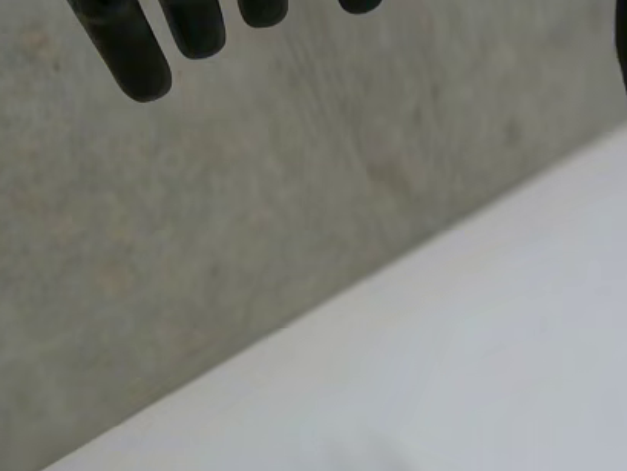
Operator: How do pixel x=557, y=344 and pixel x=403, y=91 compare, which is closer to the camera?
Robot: pixel x=557, y=344
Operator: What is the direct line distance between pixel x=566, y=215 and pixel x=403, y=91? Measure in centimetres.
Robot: 25
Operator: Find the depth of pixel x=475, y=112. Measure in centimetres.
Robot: 76
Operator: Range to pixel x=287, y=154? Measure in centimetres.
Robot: 71
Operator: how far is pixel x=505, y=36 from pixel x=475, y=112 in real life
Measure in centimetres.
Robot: 11
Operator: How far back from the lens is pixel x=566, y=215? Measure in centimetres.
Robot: 62
